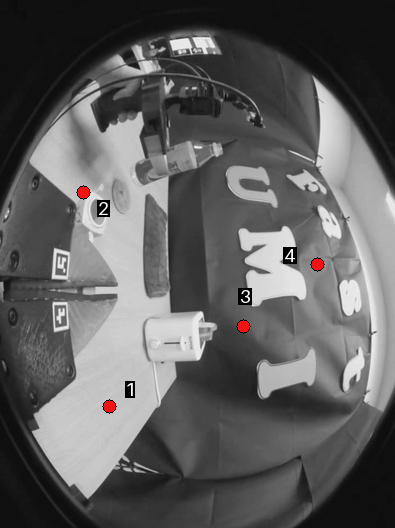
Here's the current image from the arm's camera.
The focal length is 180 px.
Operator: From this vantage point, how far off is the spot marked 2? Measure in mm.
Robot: 229 mm
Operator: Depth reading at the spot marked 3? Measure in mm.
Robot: 602 mm
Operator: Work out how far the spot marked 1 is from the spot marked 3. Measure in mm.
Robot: 558 mm
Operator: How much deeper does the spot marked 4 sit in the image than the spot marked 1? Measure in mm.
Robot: 484 mm
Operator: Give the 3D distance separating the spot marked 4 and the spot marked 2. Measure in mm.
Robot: 1019 mm
